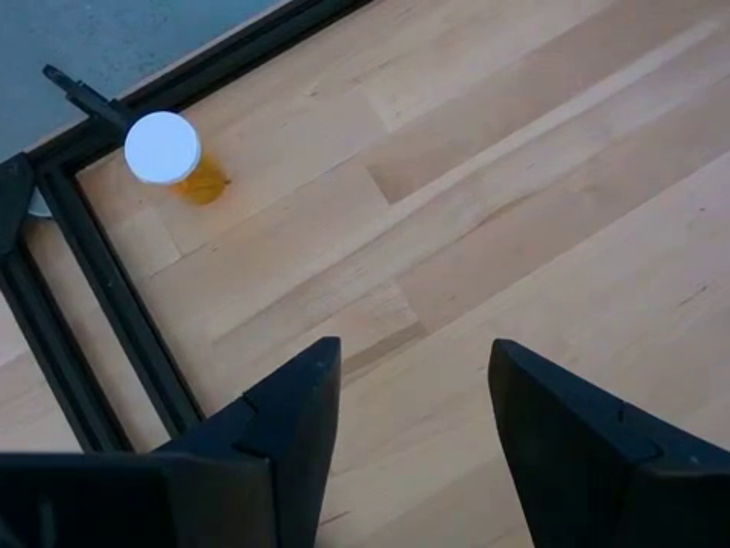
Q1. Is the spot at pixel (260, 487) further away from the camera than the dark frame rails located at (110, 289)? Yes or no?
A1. no

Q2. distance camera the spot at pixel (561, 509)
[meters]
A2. 0.073 meters.

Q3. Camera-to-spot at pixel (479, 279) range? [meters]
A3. Somewhere near 0.356 meters.

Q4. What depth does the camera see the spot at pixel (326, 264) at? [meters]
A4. That's 0.359 meters.

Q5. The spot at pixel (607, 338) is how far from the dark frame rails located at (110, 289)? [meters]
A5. About 0.351 meters.

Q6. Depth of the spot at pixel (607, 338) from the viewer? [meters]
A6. The depth is 0.348 meters.

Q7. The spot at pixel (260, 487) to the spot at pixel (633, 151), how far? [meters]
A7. roughly 0.399 meters

